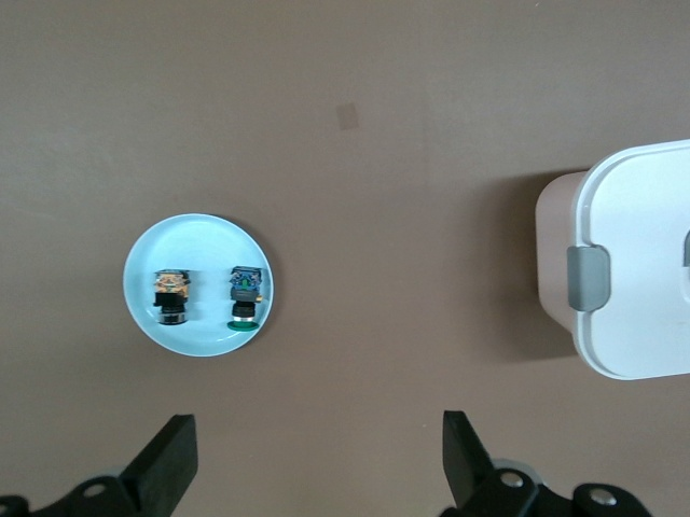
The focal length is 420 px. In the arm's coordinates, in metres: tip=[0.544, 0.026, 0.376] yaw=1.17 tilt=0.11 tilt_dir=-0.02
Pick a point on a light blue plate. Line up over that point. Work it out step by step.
Light blue plate: pixel (199, 242)
Where the gripper would land: (327, 254)
Error right in the picture ≈ -0.162 m
Error up in the picture ≈ 0.020 m
Picture right, in the arm's axes = (cos(yaw), sin(yaw)) = (cos(1.17), sin(1.17)) = (0.390, 0.921)
Picture up, in the arm's axes = (-sin(yaw), cos(yaw)) = (-0.921, 0.390)
Move = error right * picture right + error up * picture up = -0.162 * (0.390, 0.921) + 0.020 * (-0.921, 0.390) = (-0.082, -0.141) m
Target = tip + move = (0.544, 0.026) + (-0.082, -0.141) = (0.462, -0.115) m
Distance to move = sqrt((-0.082)^2 + (-0.141)^2) = 0.163 m
Already lined up (within 0.02 m)? 0.163 >= 0.02, so no
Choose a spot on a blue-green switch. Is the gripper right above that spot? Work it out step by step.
Blue-green switch: pixel (246, 296)
Where the gripper would land: (327, 254)
Error right in the picture ≈ -0.102 m
Error up in the picture ≈ -0.044 m
Picture right, in the arm's axes = (cos(yaw), sin(yaw)) = (cos(1.17), sin(1.17)) = (0.390, 0.921)
Picture up, in the arm's axes = (-sin(yaw), cos(yaw)) = (-0.921, 0.390)
Move = error right * picture right + error up * picture up = -0.102 * (0.390, 0.921) + (-0.044) * (-0.921, 0.390) = (0.001, -0.111) m
Target = tip + move = (0.544, 0.026) + (0.001, -0.111) = (0.545, -0.085) m
Distance to move = sqrt(0.001^2 + (-0.111)^2) = 0.111 m
Lined up (within 0.02 m)? 0.111 >= 0.02, so no
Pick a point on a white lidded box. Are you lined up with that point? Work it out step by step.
White lidded box: pixel (636, 270)
Where the gripper would land: (327, 254)
Error right in the picture ≈ 0.298 m
Error up in the picture ≈ 0.004 m
Picture right, in the arm's axes = (cos(yaw), sin(yaw)) = (cos(1.17), sin(1.17)) = (0.390, 0.921)
Picture up, in the arm's axes = (-sin(yaw), cos(yaw)) = (-0.921, 0.390)
Move = error right * picture right + error up * picture up = 0.298 * (0.390, 0.921) + 0.004 * (-0.921, 0.390) = (0.113, 0.276) m
Target = tip + move = (0.544, 0.026) + (0.113, 0.276) = (0.657, 0.302) m
Distance to move = sqrt(0.113^2 + 0.276^2) = 0.298 m
Lined up (within 0.02 m)? 0.298 >= 0.02, so no
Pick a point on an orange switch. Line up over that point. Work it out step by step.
Orange switch: pixel (170, 294)
Where the gripper would land: (327, 254)
Error right in the picture ≈ -0.193 m
Error up in the picture ≈ -0.038 m
Picture right, in the arm's axes = (cos(yaw), sin(yaw)) = (cos(1.17), sin(1.17)) = (0.390, 0.921)
Picture up, in the arm's axes = (-sin(yaw), cos(yaw)) = (-0.921, 0.390)
Move = error right * picture right + error up * picture up = -0.193 * (0.390, 0.921) + (-0.038) * (-0.921, 0.390) = (-0.040, -0.193) m
Target = tip + move = (0.544, 0.026) + (-0.040, -0.193) = (0.504, -0.167) m
Distance to move = sqrt((-0.040)^2 + (-0.193)^2) = 0.197 m
Already lined up (within 0.02 m)? 0.197 >= 0.02, so no
